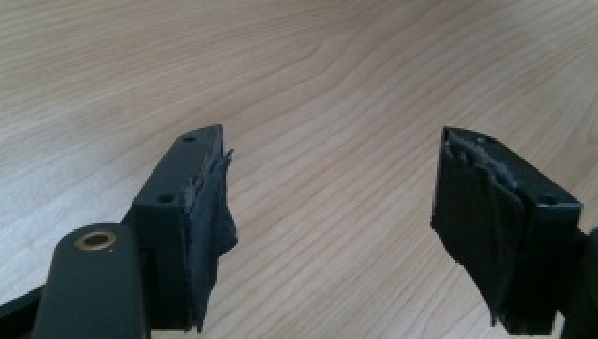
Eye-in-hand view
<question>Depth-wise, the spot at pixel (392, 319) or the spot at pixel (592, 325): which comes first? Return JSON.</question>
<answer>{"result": "spot at pixel (592, 325)"}</answer>
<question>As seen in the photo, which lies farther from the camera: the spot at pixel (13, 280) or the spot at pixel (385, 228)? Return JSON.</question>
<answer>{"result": "spot at pixel (385, 228)"}</answer>
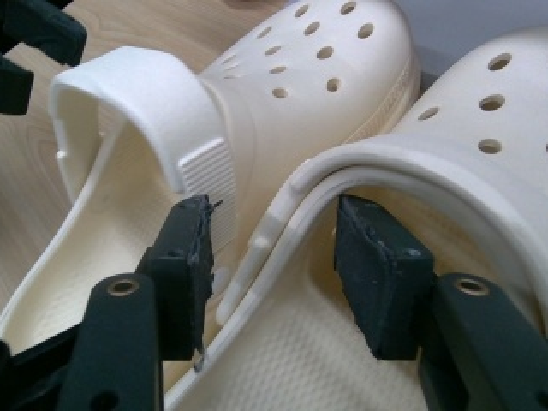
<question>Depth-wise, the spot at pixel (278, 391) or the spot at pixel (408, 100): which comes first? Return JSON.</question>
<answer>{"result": "spot at pixel (278, 391)"}</answer>
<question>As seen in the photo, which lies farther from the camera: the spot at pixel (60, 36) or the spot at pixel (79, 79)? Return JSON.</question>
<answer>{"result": "spot at pixel (60, 36)"}</answer>
